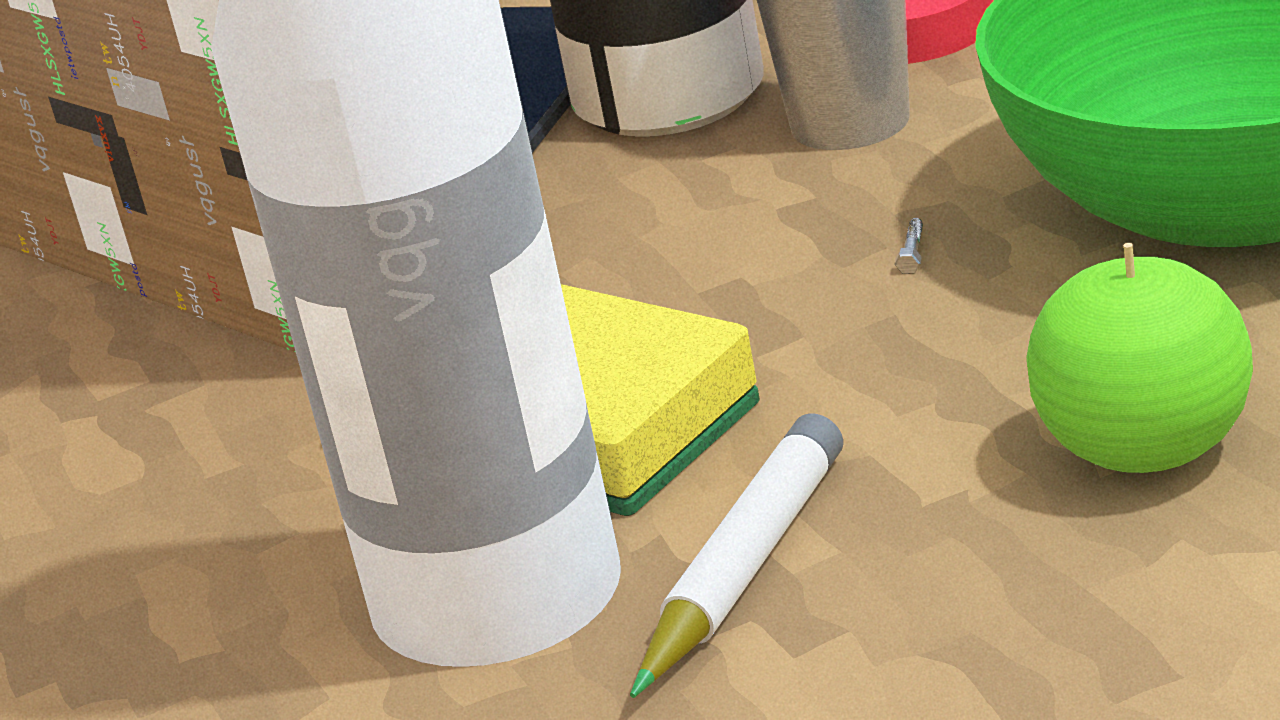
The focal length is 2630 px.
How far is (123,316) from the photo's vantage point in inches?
38.39

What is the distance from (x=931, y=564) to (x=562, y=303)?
131 mm

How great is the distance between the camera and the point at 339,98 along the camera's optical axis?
2.166 ft

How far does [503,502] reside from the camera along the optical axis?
28.57 inches

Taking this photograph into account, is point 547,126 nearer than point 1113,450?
No

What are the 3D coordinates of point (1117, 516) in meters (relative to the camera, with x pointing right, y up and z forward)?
(0.138, -0.045, 0.759)

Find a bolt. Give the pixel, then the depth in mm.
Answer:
(910, 249), 899 mm

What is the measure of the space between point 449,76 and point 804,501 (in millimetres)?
189

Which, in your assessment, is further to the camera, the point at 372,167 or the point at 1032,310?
the point at 1032,310

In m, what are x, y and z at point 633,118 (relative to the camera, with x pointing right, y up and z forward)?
(-0.003, 0.093, 1.019)

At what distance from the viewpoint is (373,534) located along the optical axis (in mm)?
738

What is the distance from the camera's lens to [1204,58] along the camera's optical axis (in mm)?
951

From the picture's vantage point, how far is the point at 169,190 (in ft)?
3.057

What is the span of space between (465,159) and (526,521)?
0.111 meters

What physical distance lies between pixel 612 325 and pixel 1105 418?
17.5cm

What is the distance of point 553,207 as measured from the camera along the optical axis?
990mm

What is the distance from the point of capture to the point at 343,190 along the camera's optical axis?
2.212 ft

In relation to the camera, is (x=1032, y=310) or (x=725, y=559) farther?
(x=1032, y=310)
